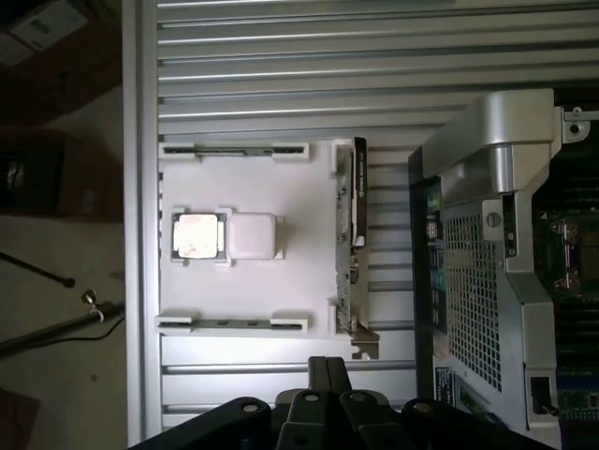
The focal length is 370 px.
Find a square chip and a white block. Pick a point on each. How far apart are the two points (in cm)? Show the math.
Square chip: pixel (198, 234), depth ≈ 35.8 cm
White block: pixel (255, 236), depth ≈ 22.5 cm
Offset in the image plane ≈ 7.0 cm
Depth offset = 35.8 - 22.5 = 13.3 cm
Distance = sqrt(offset in the image plane^2 + depth offset^2) = sqrt(7.0^2 + 13.3^2) = 15.0 cm
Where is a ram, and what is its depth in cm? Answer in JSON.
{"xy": [232, 323], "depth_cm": 35.4}
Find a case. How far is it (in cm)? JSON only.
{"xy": [467, 281], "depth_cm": 27.1}
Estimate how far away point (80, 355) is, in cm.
126.9
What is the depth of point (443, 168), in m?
0.281
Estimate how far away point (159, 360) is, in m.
0.375
